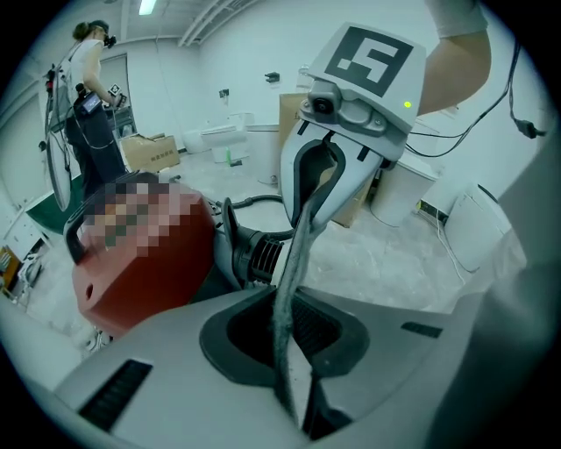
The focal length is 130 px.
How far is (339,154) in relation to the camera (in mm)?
106

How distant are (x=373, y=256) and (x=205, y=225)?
738 millimetres

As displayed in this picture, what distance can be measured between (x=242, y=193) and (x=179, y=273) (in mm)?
978

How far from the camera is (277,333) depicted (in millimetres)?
74

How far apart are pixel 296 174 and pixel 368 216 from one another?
0.926 metres

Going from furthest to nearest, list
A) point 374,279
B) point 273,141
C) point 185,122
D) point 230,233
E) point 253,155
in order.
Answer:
point 185,122 > point 253,155 > point 273,141 > point 374,279 > point 230,233

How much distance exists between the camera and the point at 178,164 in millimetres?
1727

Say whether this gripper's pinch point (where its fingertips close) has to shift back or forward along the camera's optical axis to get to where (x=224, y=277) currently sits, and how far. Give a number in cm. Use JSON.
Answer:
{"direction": "forward", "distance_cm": 3.2}

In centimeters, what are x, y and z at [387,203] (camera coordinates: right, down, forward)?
(70.3, -13.4, 72.3)

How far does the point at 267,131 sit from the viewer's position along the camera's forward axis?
0.790 m

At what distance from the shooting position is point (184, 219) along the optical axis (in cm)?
9.8

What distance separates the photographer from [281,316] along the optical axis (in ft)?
0.255

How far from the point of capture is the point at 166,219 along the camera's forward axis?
3.57 inches

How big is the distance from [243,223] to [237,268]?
63.7 centimetres

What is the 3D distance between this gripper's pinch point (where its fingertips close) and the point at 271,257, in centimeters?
3.3

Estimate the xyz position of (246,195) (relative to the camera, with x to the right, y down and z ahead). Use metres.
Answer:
(-0.248, -0.208, 0.976)

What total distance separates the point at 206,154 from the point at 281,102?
6.669ft

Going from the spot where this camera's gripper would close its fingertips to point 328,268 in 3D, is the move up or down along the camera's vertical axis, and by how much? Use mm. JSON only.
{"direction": "down", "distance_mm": 143}

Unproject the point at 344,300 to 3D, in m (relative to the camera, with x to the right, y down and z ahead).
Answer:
(0.037, 0.045, 0.066)

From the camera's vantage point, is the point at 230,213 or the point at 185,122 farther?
the point at 185,122

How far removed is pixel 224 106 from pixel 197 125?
0.923 metres

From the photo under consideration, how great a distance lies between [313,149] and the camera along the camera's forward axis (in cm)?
12.0

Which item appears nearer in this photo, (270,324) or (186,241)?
(270,324)

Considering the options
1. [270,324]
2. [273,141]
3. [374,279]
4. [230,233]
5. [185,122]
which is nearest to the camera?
[270,324]

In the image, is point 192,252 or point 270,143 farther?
point 270,143

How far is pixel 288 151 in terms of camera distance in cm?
13.0

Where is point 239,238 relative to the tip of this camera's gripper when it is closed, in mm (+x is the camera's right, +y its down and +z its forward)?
(-51, -38, 28)
